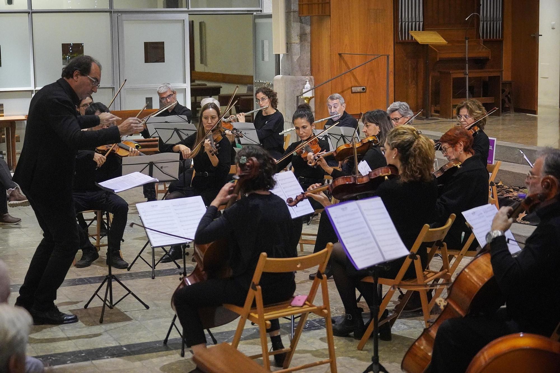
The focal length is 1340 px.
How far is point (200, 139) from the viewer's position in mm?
11672

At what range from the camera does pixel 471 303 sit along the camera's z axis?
5609mm

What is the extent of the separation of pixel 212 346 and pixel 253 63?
1898 cm

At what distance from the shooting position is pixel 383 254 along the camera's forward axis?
610 centimetres

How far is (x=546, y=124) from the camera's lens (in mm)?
19266

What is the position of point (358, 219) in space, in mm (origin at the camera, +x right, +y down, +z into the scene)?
(361, 152, 6180)

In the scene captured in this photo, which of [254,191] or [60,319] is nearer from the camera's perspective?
[254,191]

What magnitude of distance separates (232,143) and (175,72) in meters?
9.76

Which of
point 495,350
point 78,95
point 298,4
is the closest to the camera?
point 495,350

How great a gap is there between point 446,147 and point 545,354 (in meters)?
4.28

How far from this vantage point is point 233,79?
25812mm

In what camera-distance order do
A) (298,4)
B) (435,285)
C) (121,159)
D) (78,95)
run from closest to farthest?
(435,285) → (78,95) → (121,159) → (298,4)

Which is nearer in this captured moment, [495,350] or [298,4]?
[495,350]

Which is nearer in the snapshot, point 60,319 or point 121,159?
point 60,319

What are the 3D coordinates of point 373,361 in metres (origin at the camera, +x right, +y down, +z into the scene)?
(0.44, 0.83, 6.37)

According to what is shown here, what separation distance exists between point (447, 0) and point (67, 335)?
1572 centimetres

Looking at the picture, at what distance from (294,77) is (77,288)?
38.1ft

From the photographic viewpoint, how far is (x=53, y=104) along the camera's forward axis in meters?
7.87

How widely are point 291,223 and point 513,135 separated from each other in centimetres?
1105

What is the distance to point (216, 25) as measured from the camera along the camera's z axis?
2545cm

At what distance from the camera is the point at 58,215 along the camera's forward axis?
8172mm

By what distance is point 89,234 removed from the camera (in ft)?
42.9

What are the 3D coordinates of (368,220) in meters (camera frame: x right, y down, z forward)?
(0.41, 0.16, 6.21)
